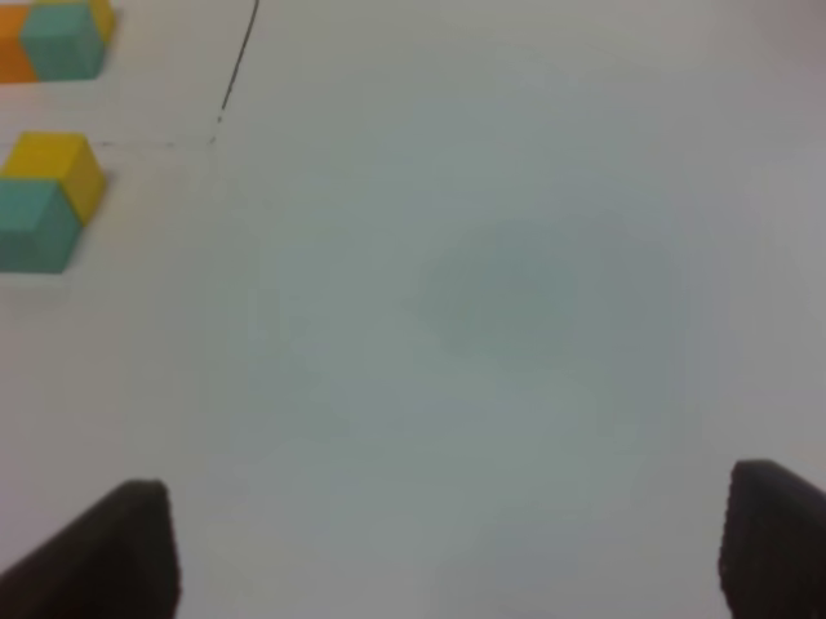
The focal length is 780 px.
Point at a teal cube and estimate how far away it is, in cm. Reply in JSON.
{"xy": [65, 45], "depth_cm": 52.7}
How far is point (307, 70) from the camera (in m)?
0.556
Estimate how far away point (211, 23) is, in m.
0.588
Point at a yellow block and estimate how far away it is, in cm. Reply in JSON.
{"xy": [61, 157], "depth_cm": 44.7}
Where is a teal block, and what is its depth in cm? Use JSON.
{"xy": [41, 226], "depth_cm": 42.1}
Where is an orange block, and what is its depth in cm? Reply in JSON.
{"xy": [16, 67], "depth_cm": 53.6}
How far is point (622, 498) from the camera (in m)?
0.356
